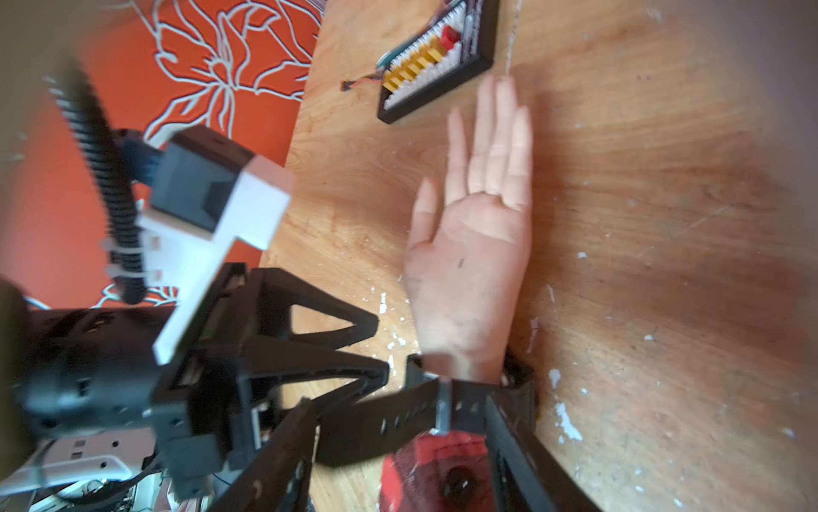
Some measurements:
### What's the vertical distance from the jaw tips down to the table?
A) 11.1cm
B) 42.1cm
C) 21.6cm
A)

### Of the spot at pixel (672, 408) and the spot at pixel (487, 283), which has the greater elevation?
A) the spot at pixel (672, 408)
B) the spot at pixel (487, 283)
B)

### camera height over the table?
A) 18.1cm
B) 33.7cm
A)

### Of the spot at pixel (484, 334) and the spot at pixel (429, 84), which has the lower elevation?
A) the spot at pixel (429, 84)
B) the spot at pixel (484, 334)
A)

